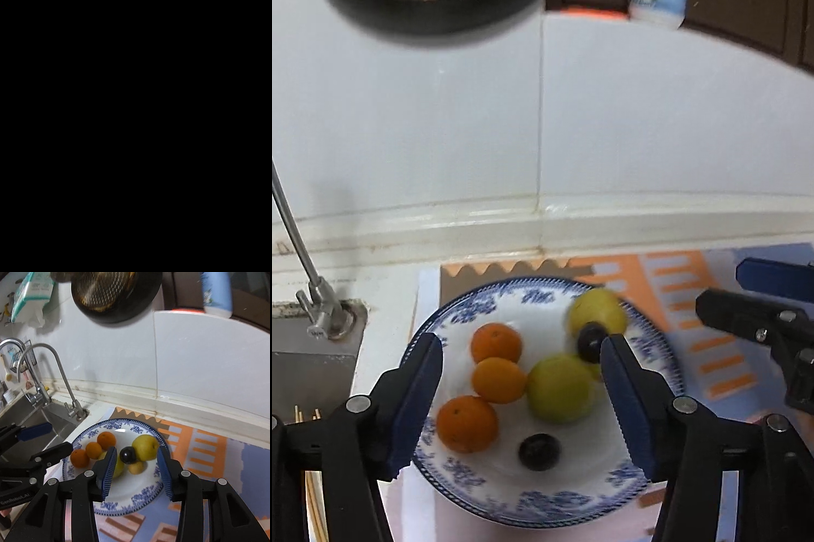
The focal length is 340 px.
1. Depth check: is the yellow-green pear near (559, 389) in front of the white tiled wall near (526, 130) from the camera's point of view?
yes
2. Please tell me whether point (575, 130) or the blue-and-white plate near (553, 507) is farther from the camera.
point (575, 130)
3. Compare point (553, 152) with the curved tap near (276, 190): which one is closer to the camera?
the curved tap near (276, 190)
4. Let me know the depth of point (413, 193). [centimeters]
31.4 centimeters
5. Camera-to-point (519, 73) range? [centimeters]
25.3 centimeters
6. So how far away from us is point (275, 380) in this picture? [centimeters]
23.5 centimeters
